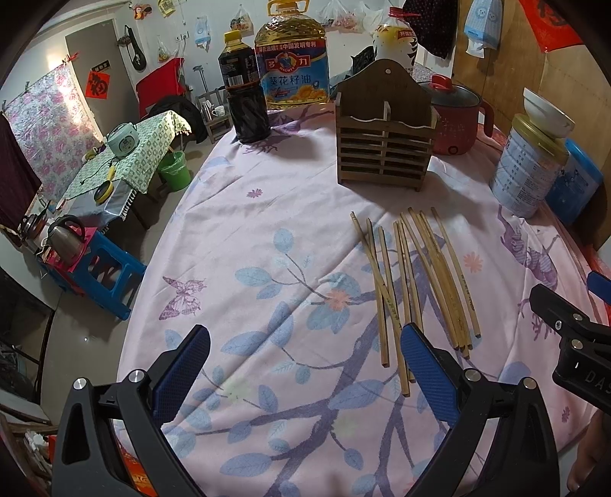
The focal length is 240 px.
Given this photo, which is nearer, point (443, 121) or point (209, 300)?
point (209, 300)

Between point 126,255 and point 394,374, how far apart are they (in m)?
1.440

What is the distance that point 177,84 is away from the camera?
165.6 cm

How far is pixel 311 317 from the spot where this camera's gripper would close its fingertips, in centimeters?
12.4

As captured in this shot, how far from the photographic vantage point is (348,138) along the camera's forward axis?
300mm

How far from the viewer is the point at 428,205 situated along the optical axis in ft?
1.086

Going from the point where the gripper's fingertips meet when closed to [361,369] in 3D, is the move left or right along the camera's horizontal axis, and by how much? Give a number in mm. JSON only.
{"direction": "right", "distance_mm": 56}

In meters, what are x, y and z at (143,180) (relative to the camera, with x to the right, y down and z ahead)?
(-1.073, -0.522, 1.206)

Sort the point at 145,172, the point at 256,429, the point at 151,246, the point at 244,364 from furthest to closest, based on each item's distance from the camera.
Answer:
the point at 151,246 → the point at 145,172 → the point at 244,364 → the point at 256,429

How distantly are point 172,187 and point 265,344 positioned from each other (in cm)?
182.4

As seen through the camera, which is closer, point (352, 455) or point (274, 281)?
point (352, 455)

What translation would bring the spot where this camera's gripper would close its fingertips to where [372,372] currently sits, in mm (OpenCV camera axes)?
(67, 79, 83)

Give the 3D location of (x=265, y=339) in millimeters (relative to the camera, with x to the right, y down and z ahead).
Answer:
(-44, 85, 241)

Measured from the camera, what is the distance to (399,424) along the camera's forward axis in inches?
7.04

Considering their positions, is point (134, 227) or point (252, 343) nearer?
point (252, 343)

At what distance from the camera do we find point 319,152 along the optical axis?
1.384 feet

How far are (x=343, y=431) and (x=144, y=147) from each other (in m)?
1.733

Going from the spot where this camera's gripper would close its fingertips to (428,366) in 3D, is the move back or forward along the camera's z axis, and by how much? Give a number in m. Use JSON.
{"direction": "back", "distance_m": 0.049}

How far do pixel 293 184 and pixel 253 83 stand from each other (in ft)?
0.807

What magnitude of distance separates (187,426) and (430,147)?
0.470 m

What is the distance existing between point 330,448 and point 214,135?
99.60 inches

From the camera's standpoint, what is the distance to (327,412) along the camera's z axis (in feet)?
0.637

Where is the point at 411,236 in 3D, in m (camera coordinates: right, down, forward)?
(0.144, -0.033, 0.299)

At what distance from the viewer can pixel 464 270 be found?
265 mm

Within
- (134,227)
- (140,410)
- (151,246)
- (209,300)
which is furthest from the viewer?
(134,227)

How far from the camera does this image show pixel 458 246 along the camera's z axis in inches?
11.29

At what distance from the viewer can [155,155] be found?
1.286 m
